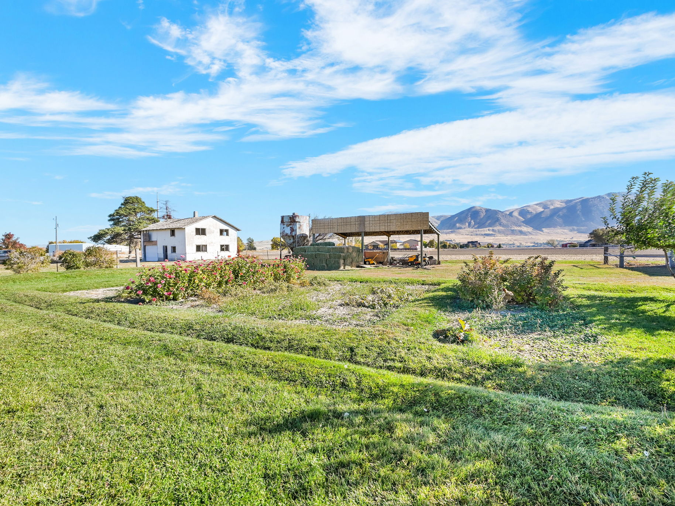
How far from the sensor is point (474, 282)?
8587mm

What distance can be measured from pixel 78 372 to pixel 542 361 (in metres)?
6.47

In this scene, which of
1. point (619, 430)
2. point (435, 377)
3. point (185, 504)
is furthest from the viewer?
point (435, 377)

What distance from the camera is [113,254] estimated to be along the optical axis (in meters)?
24.6

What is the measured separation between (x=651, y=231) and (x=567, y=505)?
27.0ft

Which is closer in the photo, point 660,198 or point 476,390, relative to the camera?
point 476,390

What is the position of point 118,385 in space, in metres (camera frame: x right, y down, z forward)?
(-2.65, 1.62, 4.16)

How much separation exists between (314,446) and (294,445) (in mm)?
171

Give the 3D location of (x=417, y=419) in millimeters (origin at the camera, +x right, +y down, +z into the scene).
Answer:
(767, 1589, 3229)

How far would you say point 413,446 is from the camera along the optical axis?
2.76 metres

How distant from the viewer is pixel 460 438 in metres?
2.87

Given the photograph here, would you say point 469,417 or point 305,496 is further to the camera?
point 469,417

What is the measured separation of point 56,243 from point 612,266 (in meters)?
63.5

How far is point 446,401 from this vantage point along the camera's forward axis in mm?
3596

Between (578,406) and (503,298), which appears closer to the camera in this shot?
(578,406)

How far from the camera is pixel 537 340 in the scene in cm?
583

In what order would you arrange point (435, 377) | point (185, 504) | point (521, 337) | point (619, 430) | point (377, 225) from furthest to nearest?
point (377, 225)
point (521, 337)
point (435, 377)
point (619, 430)
point (185, 504)

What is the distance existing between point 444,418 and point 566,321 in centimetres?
499

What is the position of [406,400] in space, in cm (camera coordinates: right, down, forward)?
(74, 160, 365)

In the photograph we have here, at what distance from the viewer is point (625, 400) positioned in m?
3.85

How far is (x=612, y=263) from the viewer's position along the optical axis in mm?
23177

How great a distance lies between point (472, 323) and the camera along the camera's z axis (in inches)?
272

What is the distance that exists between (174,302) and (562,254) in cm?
4200
